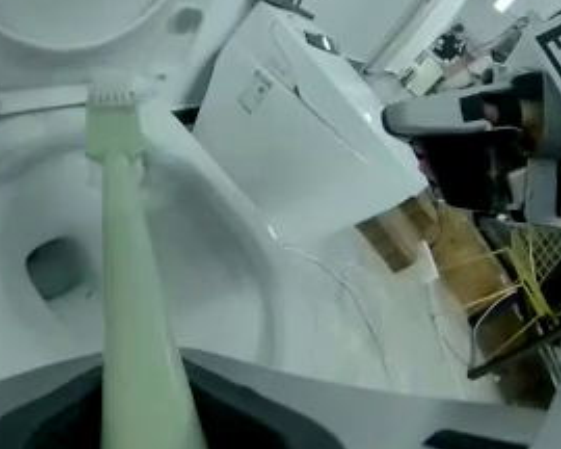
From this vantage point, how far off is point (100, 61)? Around 25.4 centimeters
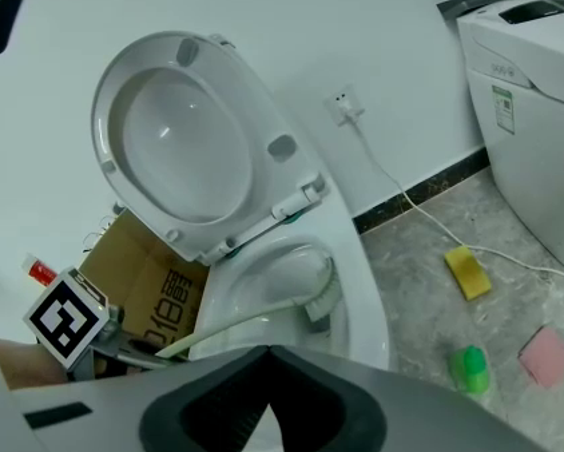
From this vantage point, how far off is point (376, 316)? Around 18.2 centimeters
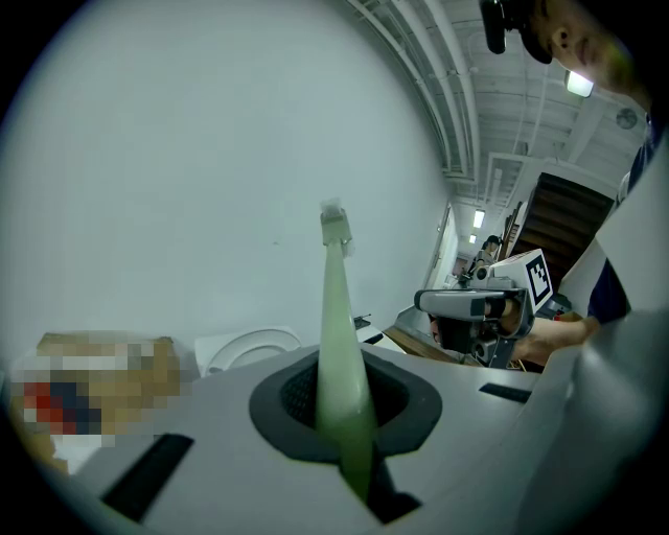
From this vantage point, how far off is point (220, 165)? Around 37.1 centimeters
